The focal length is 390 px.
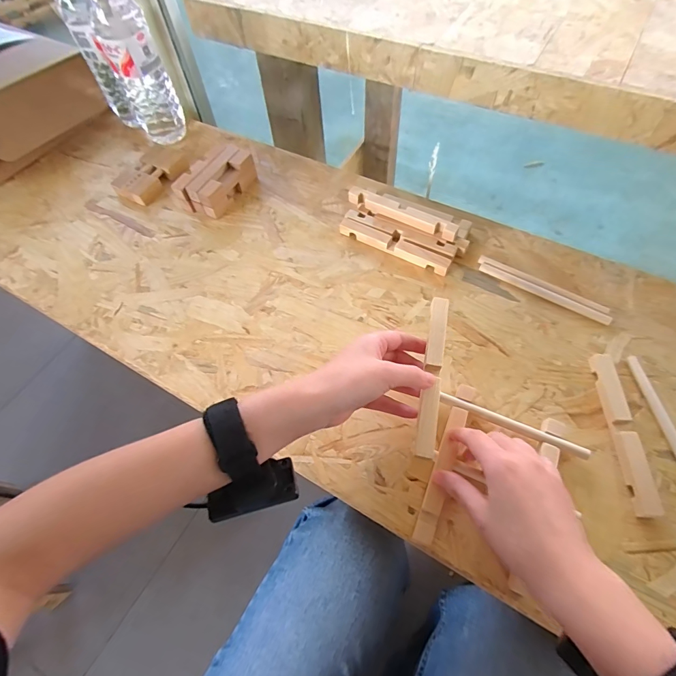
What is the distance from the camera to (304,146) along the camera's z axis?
2.713 feet

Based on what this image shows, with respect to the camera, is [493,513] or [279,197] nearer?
[493,513]

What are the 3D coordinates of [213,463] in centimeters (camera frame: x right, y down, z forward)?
(-8.6, 8.6, 27.2)

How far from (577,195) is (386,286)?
4.460ft

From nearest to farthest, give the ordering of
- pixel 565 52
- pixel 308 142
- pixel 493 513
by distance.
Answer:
pixel 493 513 < pixel 565 52 < pixel 308 142

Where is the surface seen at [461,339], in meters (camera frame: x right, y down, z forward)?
(0.137, 0.001, 0.435)

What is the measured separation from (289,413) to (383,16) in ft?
1.930

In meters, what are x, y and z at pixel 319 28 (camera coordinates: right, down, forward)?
(-0.026, -0.436, 0.554)

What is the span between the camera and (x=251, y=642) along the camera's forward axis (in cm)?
39.3

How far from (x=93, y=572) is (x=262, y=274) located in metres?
0.732

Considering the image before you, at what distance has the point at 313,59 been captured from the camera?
0.595 m

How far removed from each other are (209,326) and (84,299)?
17.1 centimetres

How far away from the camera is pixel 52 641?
2.428 ft

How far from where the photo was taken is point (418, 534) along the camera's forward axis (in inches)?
13.03

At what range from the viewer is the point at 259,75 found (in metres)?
0.747

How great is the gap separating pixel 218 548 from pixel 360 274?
0.650m

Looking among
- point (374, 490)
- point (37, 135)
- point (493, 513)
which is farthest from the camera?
point (37, 135)

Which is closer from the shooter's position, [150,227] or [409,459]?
[409,459]

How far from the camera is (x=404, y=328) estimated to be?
44.5 cm

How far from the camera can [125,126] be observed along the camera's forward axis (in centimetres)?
69.0

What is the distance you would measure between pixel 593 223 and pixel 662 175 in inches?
16.06

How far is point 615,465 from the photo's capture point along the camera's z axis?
360mm

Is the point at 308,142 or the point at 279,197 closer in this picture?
the point at 279,197
